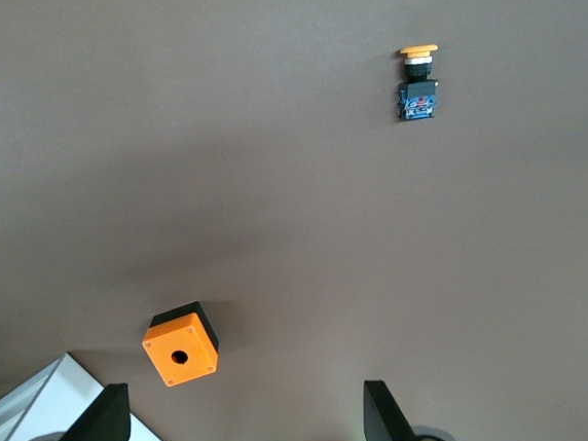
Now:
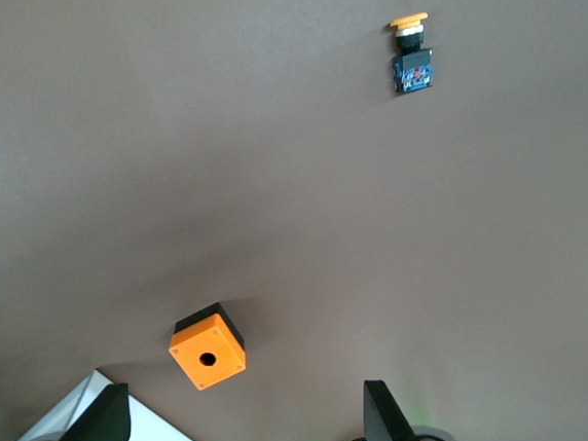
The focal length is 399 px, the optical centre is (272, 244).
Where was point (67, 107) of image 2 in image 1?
[71, 89]
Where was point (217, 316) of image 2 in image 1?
[194, 315]
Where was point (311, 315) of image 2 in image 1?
[289, 325]
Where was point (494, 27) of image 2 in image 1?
[502, 67]
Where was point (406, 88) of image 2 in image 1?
[408, 116]
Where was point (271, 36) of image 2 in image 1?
[282, 47]
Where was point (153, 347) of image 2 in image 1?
[127, 339]
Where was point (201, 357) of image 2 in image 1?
[174, 354]
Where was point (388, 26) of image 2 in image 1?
[398, 52]
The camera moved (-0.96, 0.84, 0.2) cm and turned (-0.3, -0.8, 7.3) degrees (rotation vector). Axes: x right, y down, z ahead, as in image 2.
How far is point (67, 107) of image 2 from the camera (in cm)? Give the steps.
Same point in image 1: (71, 89)
Lens distortion: small
Corrected for the turn = (71, 89) rotated by (0.3, 0.8, -7.3) degrees = (60, 114)
Shift in x = 60 - 67 = -7 px, too small to triangulate
Depth ~ 45.1 cm
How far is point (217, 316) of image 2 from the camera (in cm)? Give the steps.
Same point in image 1: (194, 315)
Lens distortion: small
Corrected for the turn = (194, 315) rotated by (0.3, 0.8, -7.3) degrees = (209, 322)
Shift in x = 209 - 217 = -8 px, too small to triangulate
Depth ~ 52.2 cm
